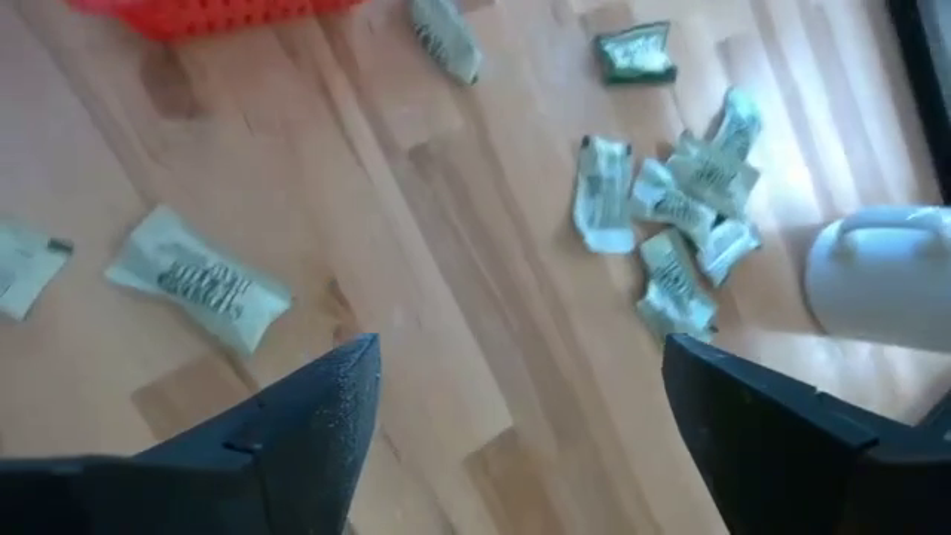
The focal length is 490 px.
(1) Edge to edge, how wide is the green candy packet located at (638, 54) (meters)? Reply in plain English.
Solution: The width of the green candy packet located at (638, 54) is 0.030 m.
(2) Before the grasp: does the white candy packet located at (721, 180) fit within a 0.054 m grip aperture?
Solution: yes
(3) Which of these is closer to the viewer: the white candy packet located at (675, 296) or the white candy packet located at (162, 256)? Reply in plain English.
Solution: Of the white candy packet located at (162, 256) and the white candy packet located at (675, 296), the one nearer the lens is the white candy packet located at (162, 256).
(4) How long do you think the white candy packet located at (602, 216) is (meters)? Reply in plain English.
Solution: The maximum extent of the white candy packet located at (602, 216) is roughly 0.063 m.
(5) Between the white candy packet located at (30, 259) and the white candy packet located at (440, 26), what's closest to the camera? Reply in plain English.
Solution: Of the two, the white candy packet located at (30, 259) and the white candy packet located at (440, 26), the one nearest the camera is the white candy packet located at (30, 259).
